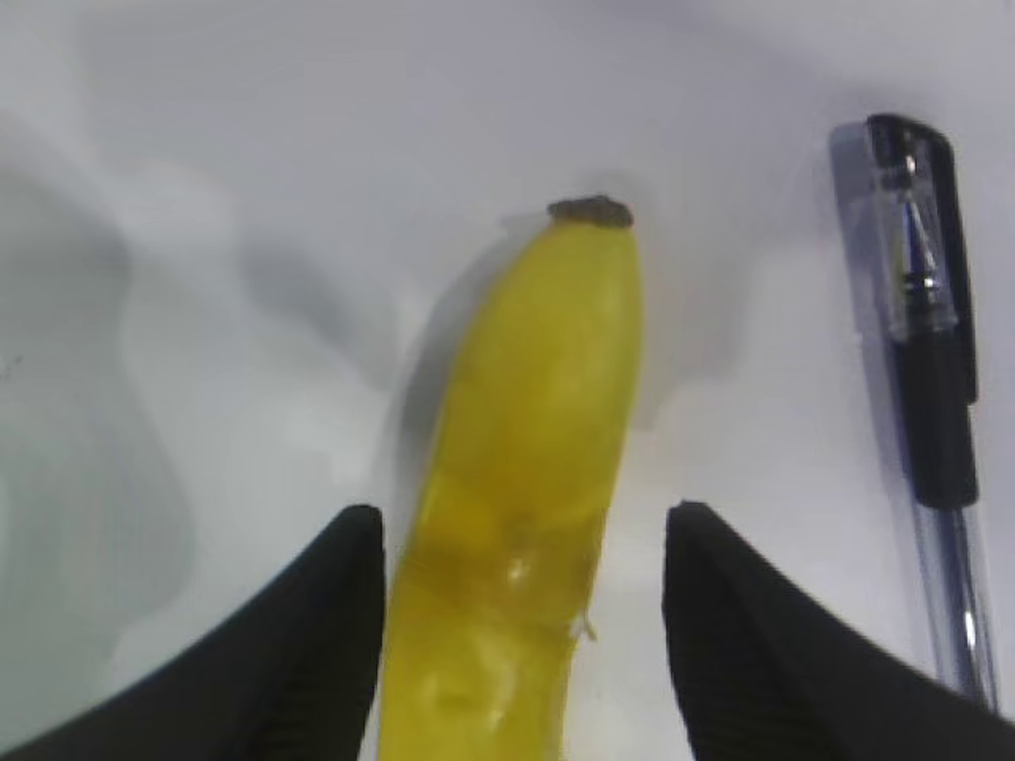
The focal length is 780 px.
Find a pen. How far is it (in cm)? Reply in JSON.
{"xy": [928, 413], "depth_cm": 13.6}
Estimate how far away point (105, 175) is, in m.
0.163
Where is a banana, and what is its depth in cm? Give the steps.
Pixel: (532, 478)
Edges: (428, 471), (609, 504)
Size in the image = √((609 - 428)² + (504 - 471)²) = 184 px
Physical size ≈ 3.1 cm
Distance = focal length · physical size / size in the image = 780 · 3.1 / 184 = 13.1 cm
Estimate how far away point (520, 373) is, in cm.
12.5
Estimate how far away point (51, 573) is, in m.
0.185
